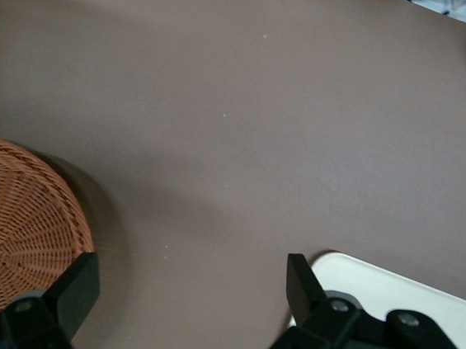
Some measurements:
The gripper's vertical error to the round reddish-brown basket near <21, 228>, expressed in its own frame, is 75 mm down.
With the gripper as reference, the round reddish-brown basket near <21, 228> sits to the left.
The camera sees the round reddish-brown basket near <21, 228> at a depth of 391 mm.
